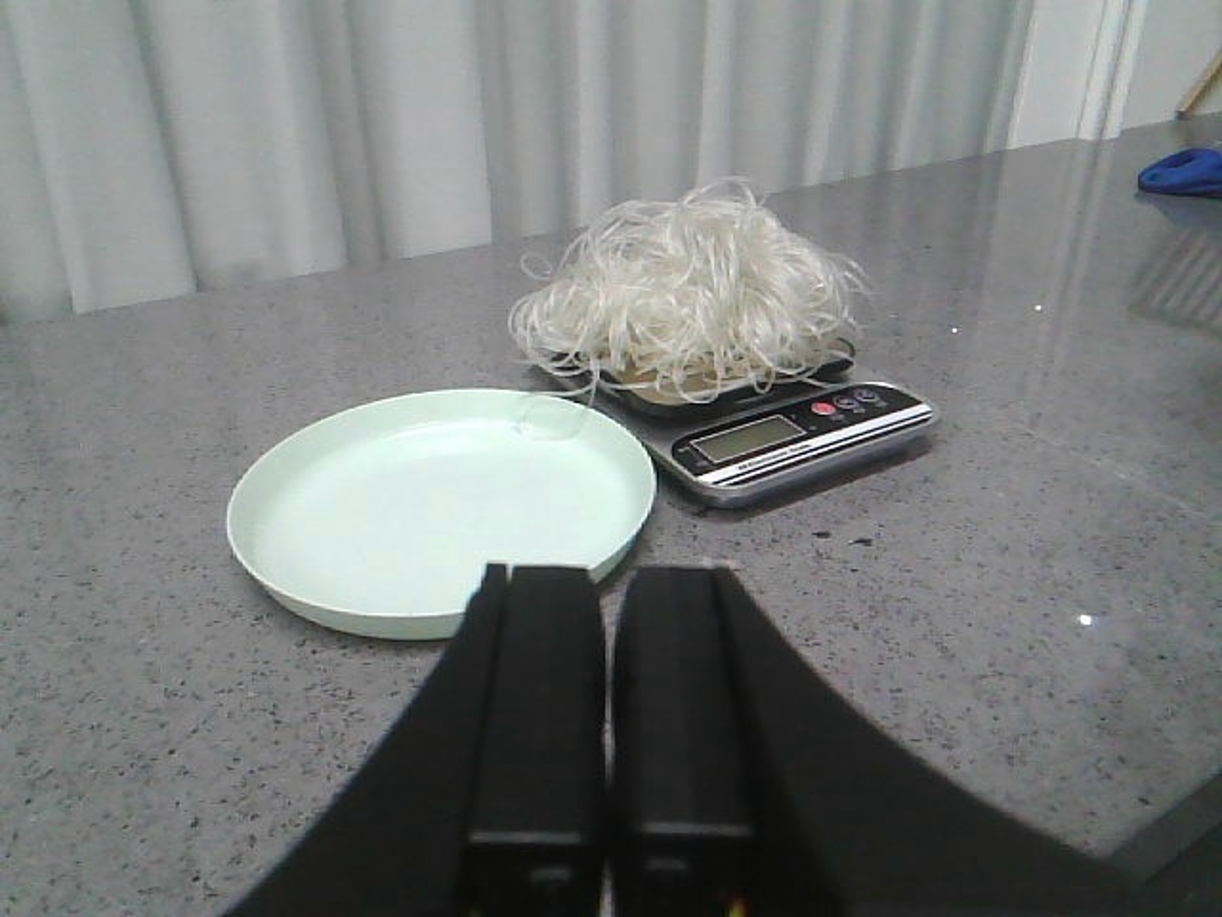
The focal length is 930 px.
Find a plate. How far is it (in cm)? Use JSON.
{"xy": [371, 520], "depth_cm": 41.9}
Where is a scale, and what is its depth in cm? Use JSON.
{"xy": [745, 447], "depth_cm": 43.8}
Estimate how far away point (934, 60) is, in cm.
100.0
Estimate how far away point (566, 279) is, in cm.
49.9
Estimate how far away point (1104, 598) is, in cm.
37.1
